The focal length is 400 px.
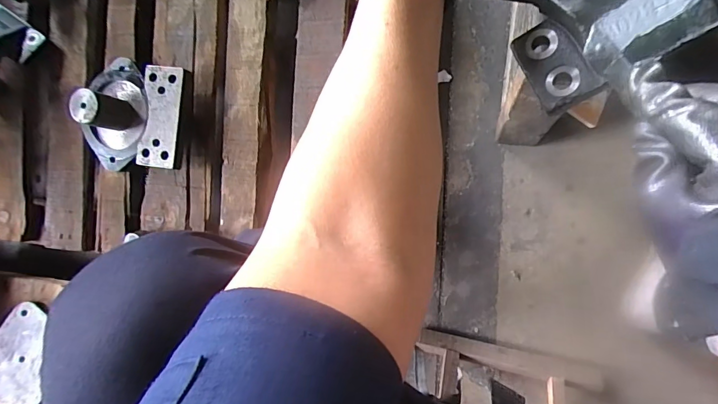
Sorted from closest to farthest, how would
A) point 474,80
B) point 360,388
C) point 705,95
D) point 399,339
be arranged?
1. point 360,388
2. point 399,339
3. point 705,95
4. point 474,80

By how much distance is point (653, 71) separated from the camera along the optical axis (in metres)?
0.243

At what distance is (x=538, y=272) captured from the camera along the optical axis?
0.625 meters

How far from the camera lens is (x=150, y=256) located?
173 mm

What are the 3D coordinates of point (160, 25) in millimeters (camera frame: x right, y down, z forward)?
(-287, -255, 576)

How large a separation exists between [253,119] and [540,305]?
51.9 cm

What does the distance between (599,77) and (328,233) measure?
8.54 inches

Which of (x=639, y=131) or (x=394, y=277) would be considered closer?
(x=394, y=277)

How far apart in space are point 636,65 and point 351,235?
0.218 metres

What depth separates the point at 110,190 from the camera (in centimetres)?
57.6

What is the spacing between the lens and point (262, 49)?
0.557m

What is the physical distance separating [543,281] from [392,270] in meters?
0.540

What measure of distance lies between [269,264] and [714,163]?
9.25 inches

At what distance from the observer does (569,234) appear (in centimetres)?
61.4

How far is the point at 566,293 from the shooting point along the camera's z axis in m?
0.618

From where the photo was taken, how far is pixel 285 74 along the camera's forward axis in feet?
1.957

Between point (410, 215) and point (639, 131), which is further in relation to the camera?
point (639, 131)

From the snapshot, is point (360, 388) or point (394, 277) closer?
point (360, 388)

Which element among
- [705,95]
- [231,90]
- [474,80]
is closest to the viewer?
[705,95]

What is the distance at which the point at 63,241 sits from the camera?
0.571 meters

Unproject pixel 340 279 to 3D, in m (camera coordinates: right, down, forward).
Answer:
(-0.007, 0.030, 0.157)

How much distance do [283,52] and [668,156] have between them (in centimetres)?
49.8

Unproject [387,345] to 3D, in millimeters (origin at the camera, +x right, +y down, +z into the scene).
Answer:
(11, 55, 152)
